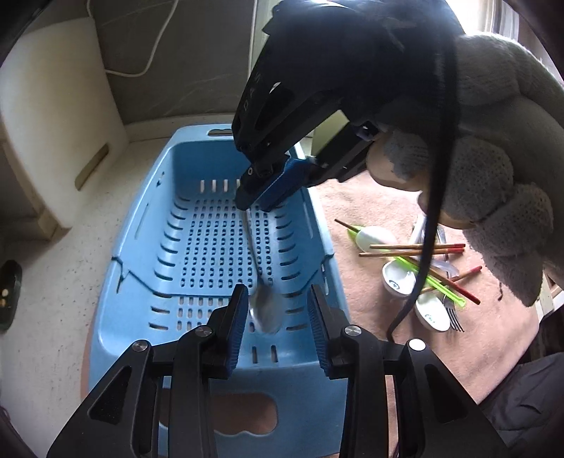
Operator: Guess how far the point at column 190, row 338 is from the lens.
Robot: 7.2 cm
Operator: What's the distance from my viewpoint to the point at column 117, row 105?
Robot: 31.8 cm
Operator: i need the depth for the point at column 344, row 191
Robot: 29.8 cm
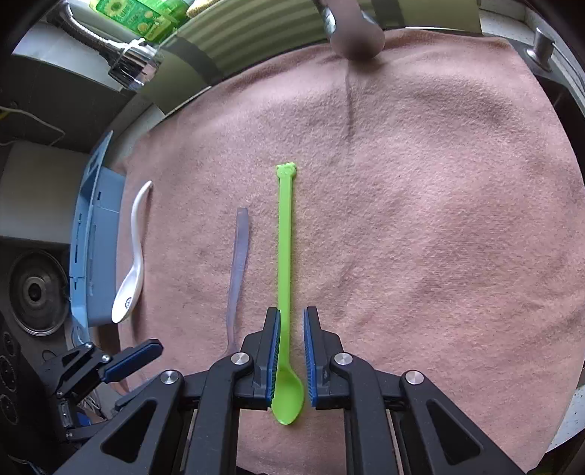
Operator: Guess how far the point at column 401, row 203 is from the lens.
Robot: 11.7 cm
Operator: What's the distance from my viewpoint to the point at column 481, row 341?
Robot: 8.4 cm
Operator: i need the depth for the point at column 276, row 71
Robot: 18.0 cm
